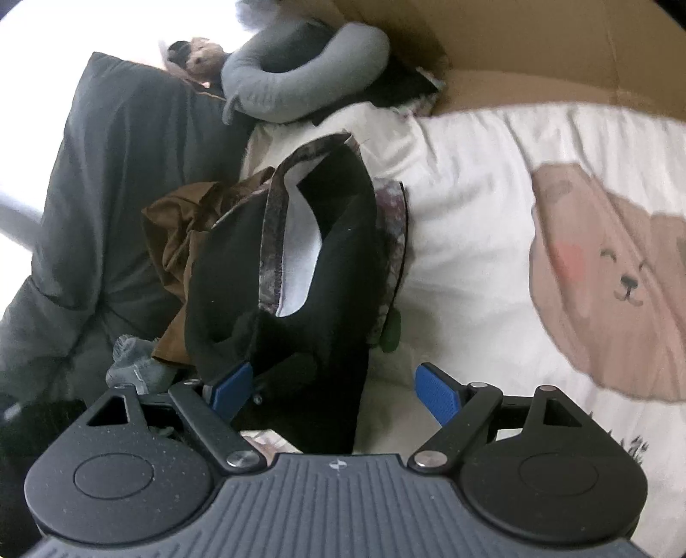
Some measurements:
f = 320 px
Q1. The grey curved pillow @ (300, 77) and the brown garment @ (180, 232): which is further from the camera?
A1. the brown garment

Q2. If you stretched a string from the brown garment @ (180, 232) straight to the surface at (511, 139), how long would it be? No need to be exact.
A2. 51 cm

Q3. ok so the white sheet @ (472, 193) and the dark grey duvet @ (107, 193), which one is further away from the camera in this shot
A3. the dark grey duvet

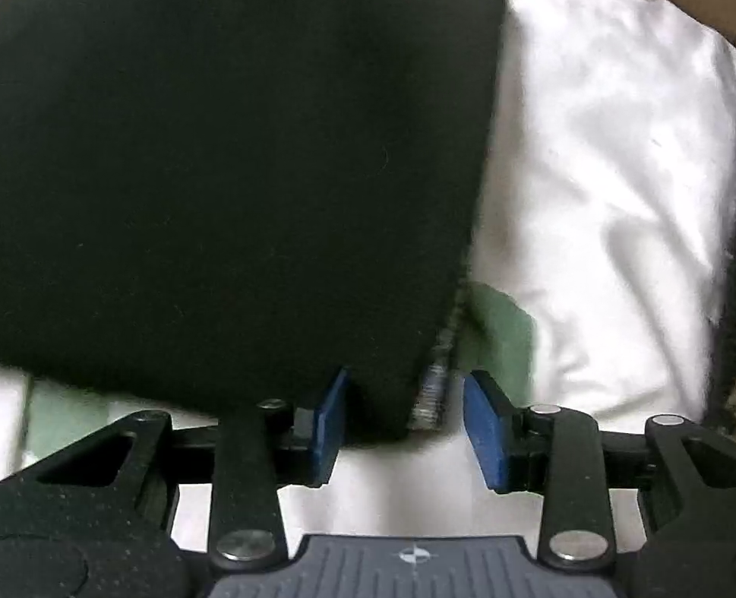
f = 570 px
Q4. The black garment @ (181, 159) and the surface at (415, 46): which is further from the camera?
A4. the surface at (415, 46)

Q5. If you stretched a string from the black garment @ (181, 159) straight to the surface at (586, 88), how long would it be? No need to be exact.
A5. 19 cm

Q6. ok so the surface at (263, 93) and the surface at (354, 361), which one is further away from the camera in this shot
A6. the surface at (263, 93)

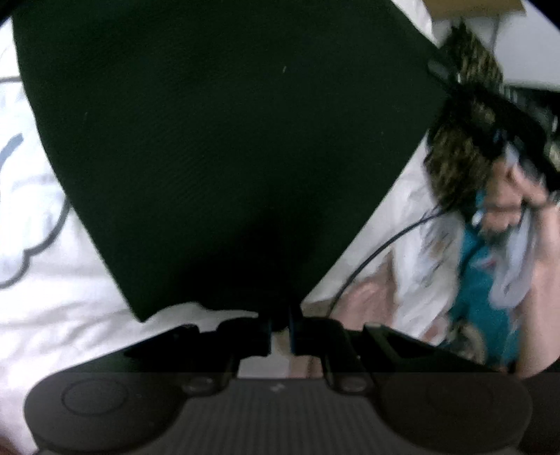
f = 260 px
Q7. The surface at (424, 167) and the surface at (223, 435): which is further from the camera?
A7. the surface at (424, 167)

Q8. If you stretched a string from the surface at (359, 430) straight to the surface at (393, 279), how long would it be? No need to be exact.
A8. 24 cm

Q9. ok so the surface at (393, 279) and the surface at (438, 255), which one is further away from the camera in this shot
A9. the surface at (438, 255)

